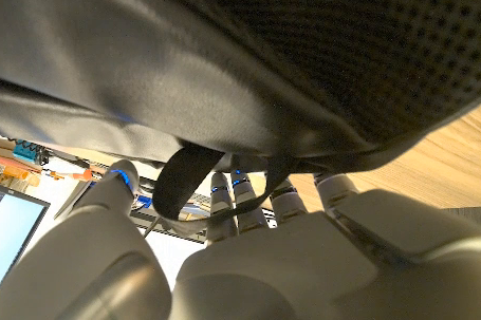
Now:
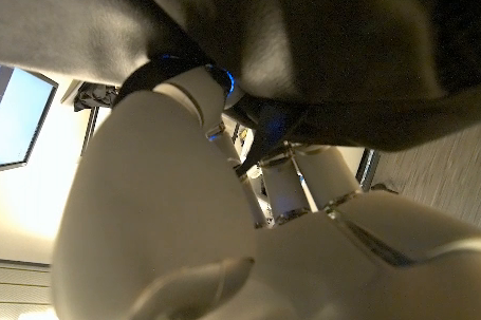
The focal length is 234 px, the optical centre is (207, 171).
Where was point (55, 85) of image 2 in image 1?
[47, 204]
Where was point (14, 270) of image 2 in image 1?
out of view
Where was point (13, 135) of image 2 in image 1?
out of view
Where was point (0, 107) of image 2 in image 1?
out of view
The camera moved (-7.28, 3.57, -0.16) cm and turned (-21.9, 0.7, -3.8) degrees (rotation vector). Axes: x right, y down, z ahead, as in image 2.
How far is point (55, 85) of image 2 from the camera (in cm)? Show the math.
In image 1: (47, 204)
Lens distortion: small, but non-square pixels can throw off triangulation
Estimated depth ≈ 101.3 cm
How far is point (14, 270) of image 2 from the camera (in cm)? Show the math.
In image 1: out of view, so can't triangulate
Estimated depth ≈ 192.6 cm
